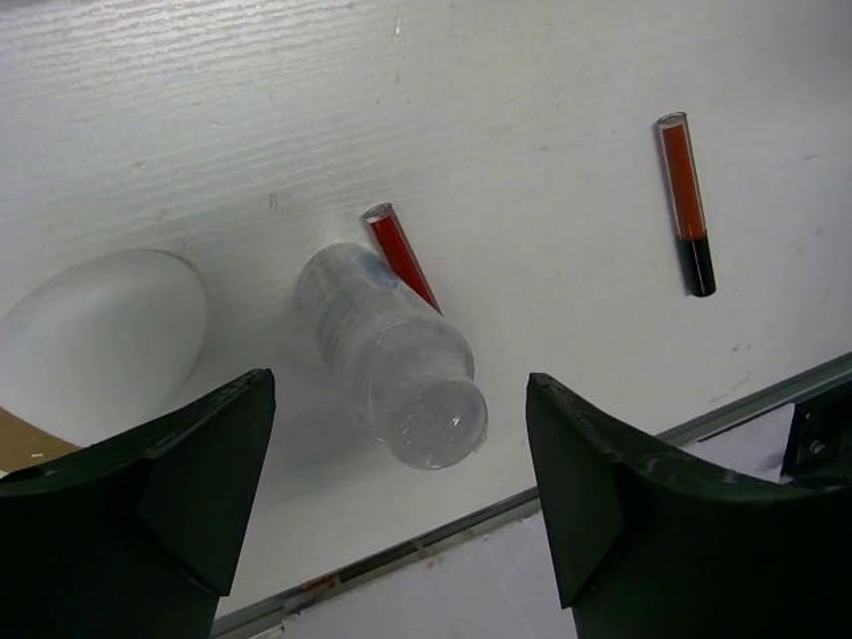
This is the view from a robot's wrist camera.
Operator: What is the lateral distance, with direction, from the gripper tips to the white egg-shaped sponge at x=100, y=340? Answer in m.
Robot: Left: 0.107 m.
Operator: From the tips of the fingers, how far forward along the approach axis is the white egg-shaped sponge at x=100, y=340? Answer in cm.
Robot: 3.0 cm.
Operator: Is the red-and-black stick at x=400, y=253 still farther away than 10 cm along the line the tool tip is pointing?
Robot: No.
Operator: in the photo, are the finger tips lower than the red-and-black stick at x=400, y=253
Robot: Yes.
